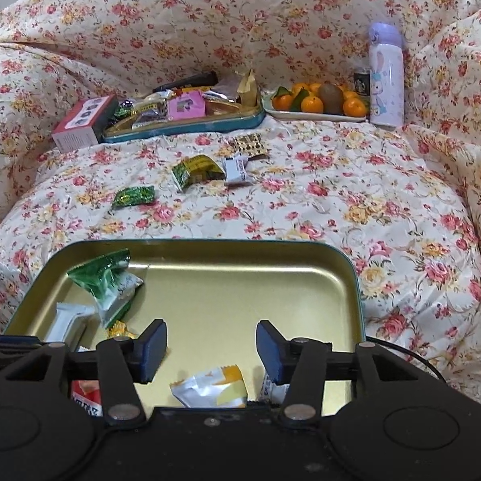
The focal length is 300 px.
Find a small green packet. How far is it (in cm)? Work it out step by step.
Location: (133, 196)
Endpoints: (113, 201), (155, 191)
Size in the image = sqrt((155 - 113)^2 + (201 - 191)^2) = 43 px
True size ≈ 5.8 cm
Depth = focal length * true size / size in the image = 300 * 5.8 / 43 = 40.5 cm
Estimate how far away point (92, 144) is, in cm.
52.0
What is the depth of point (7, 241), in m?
0.386
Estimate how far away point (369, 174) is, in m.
0.344
